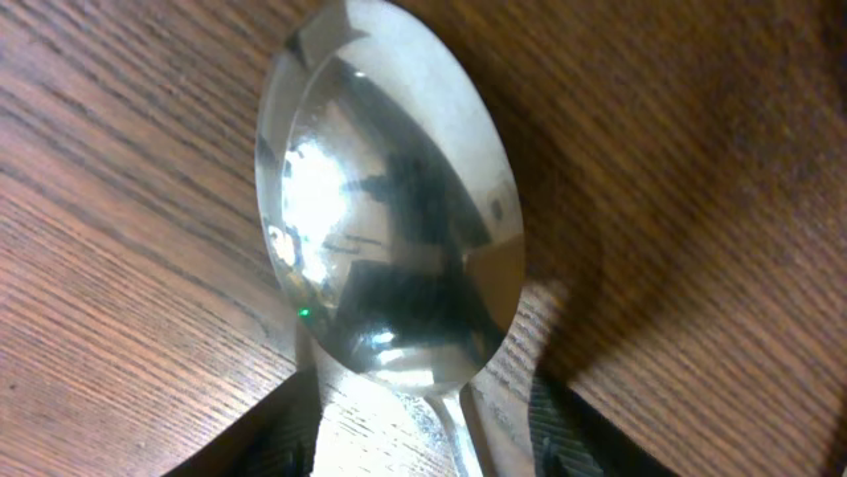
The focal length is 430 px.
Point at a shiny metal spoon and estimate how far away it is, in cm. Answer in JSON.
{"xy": [392, 224], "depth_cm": 7.2}
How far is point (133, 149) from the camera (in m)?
0.076
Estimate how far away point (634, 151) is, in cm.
7.5
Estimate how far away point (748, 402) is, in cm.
9.8
